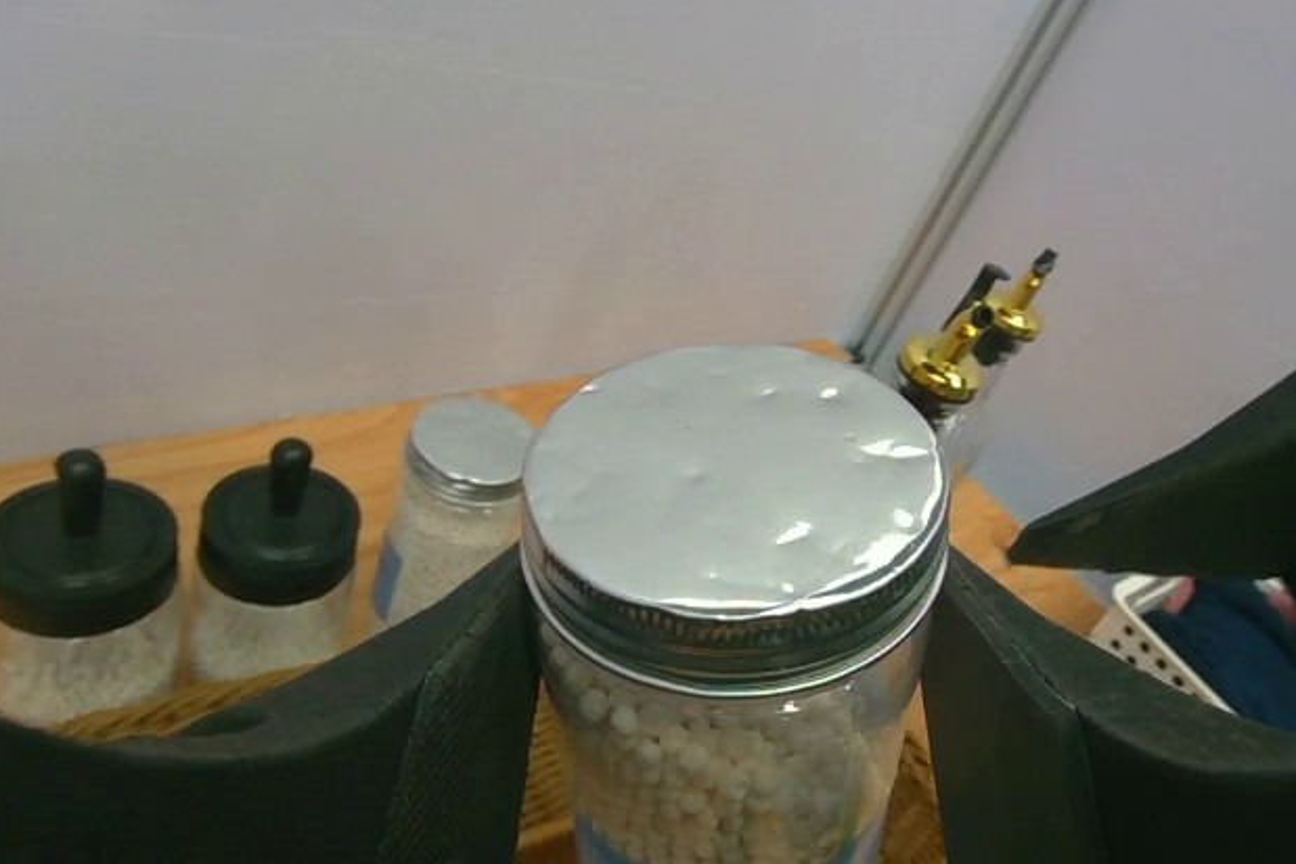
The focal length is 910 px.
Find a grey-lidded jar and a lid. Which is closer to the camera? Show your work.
Grey-lidded jar: pixel (457, 513), depth ≈ 39.3 cm
Lid: pixel (80, 534), depth ≈ 33.0 cm
Depths: 33.0 < 39.3
Closer to the camera: lid
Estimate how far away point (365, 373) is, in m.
0.579
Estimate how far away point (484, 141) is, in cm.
51.9
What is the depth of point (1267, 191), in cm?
69.5
